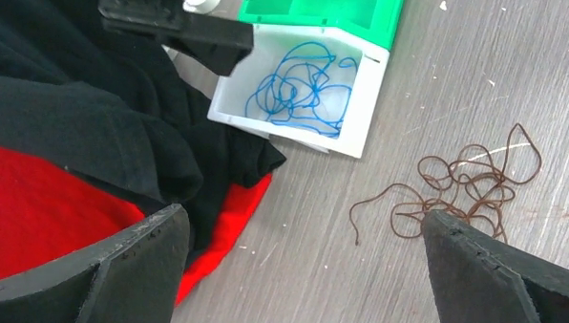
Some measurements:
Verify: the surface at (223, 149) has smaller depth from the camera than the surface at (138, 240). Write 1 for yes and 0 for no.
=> 0
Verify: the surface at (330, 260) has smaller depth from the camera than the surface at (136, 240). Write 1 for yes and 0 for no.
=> 0
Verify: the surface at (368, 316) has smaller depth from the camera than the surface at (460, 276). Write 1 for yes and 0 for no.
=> 0
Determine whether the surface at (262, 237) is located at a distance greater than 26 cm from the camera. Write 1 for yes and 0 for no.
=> 1
